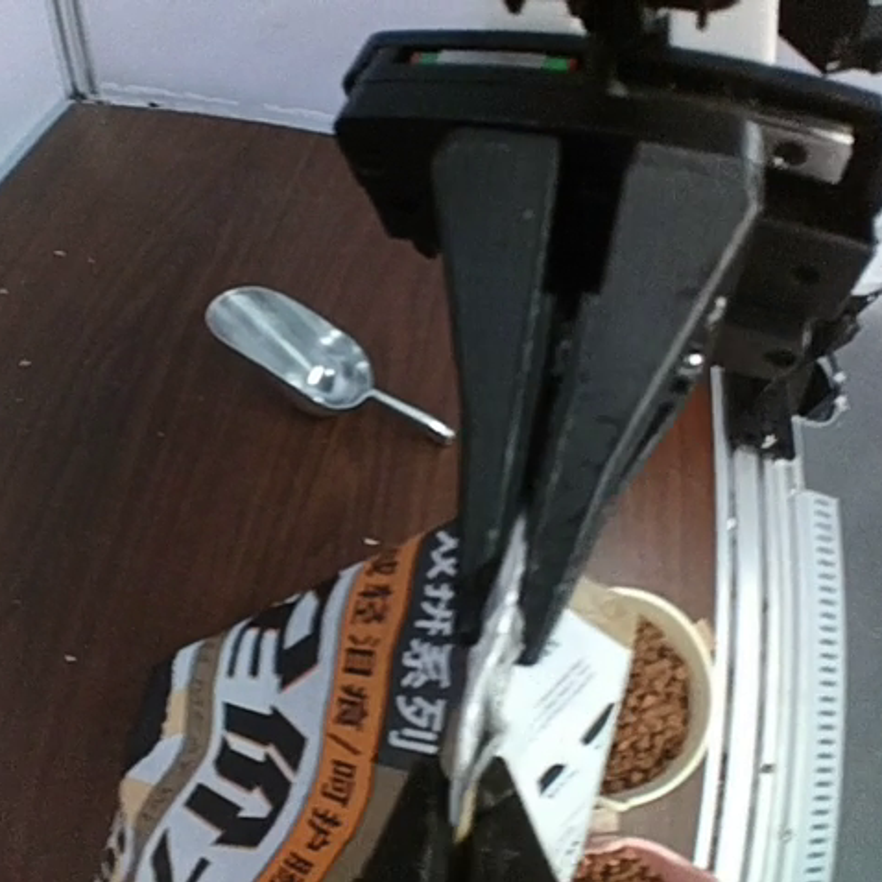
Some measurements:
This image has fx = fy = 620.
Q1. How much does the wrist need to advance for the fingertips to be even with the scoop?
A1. The approach depth from the fingertips to the scoop is about 32.1 cm.

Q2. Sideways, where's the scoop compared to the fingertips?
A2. Relative to the jaws, the side-to-side position of the scoop is 9.1 cm to the left.

